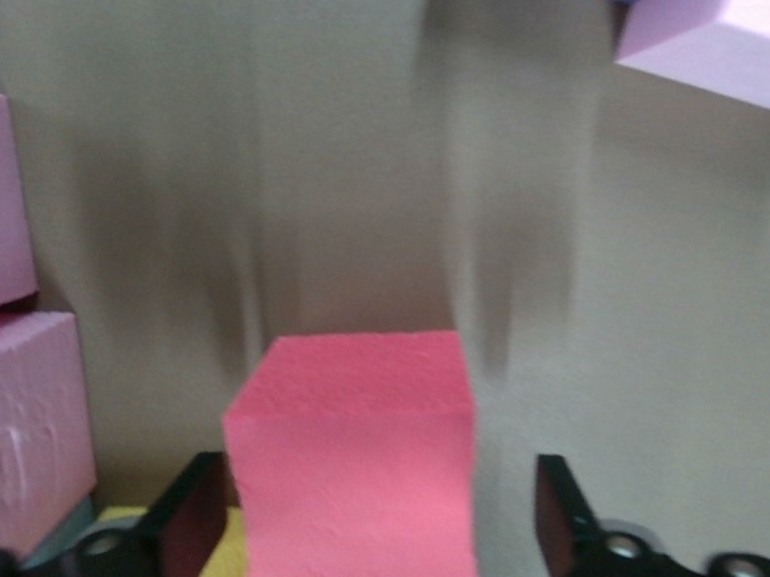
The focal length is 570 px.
Measured against the pink cube near (16, 456) and the red block near (350, 427), the gripper tips sit closer to the red block.
